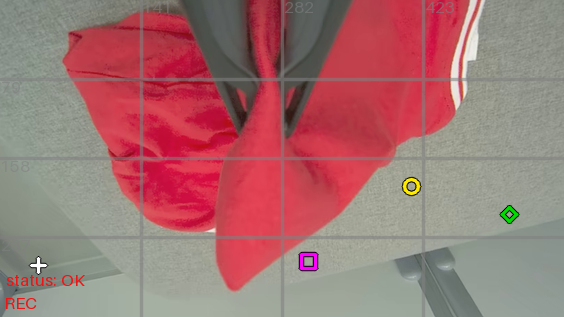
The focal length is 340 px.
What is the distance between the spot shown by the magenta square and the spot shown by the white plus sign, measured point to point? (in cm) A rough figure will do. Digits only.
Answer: 94
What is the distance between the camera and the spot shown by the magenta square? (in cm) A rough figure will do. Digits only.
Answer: 36
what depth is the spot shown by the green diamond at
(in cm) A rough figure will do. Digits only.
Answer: 34
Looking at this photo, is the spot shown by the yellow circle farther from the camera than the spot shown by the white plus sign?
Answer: no
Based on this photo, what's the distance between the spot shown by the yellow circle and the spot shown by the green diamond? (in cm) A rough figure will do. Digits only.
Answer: 13
